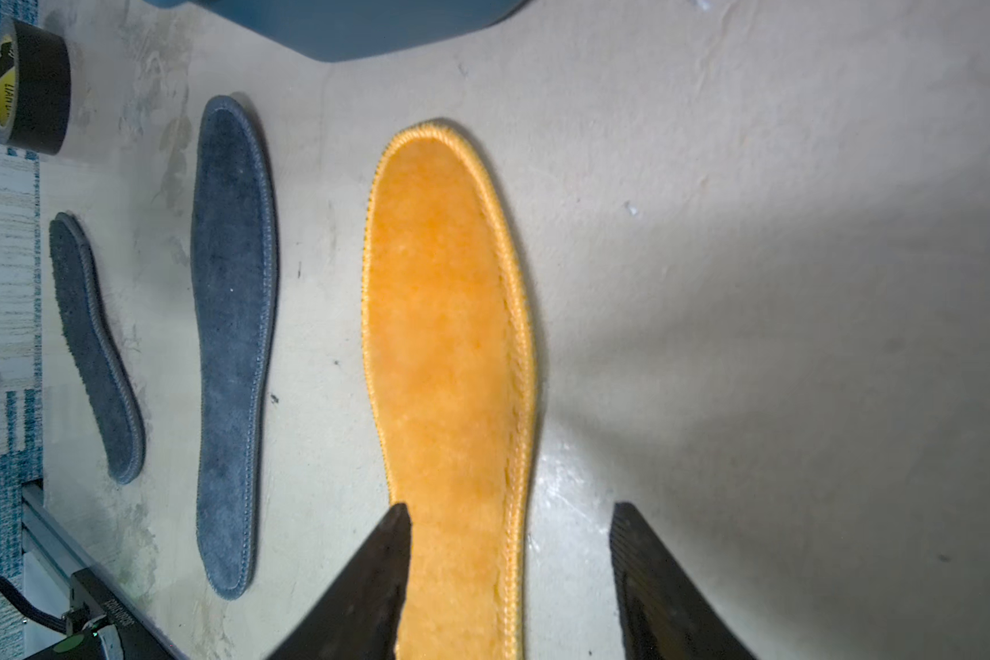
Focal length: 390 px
How far must I push the gripper forward so the fingertips line up with the teal storage box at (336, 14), in millimeters? Reply in plain English. -> 100 mm in the pointing direction.
How far is the teal storage box from the tool's pointing line, up or down, in the wrist camera image, in millimeters? Reply in plain English. -> About 114 mm up.
Relative to the TCP, is the teal storage box off to the right? -> no
